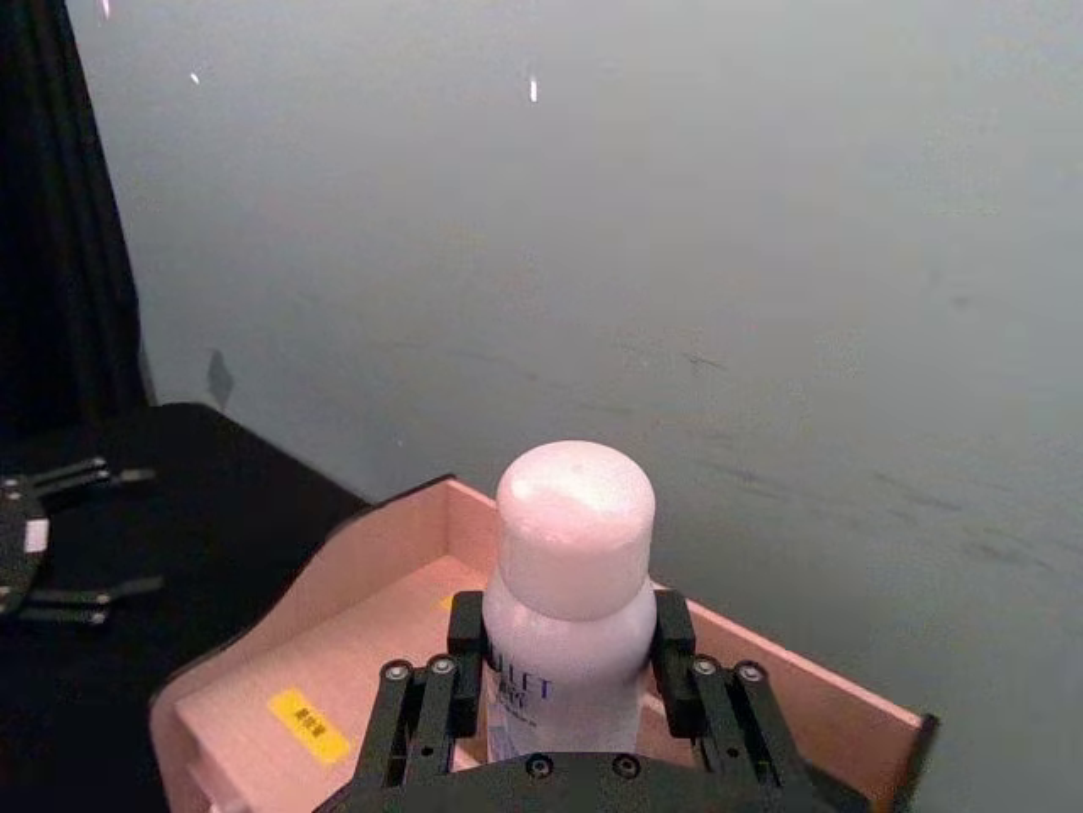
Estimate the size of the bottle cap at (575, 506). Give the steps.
Real size ≈ 3.7 cm
Edges: (575, 441), (575, 619)
Apparent size = 619 - 441 = 178 px
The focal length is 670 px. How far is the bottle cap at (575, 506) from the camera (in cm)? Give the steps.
Depth = focal length × real size / apparent size = 670 × 3.7 / 178 = 13.9 cm
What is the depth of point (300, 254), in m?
0.617
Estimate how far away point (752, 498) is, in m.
0.382
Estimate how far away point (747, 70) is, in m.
0.320
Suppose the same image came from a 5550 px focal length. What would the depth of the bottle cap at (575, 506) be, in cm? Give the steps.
Depth = focal length × real size / apparent size = 5550 × 3.7 / 178 = 115.4 cm
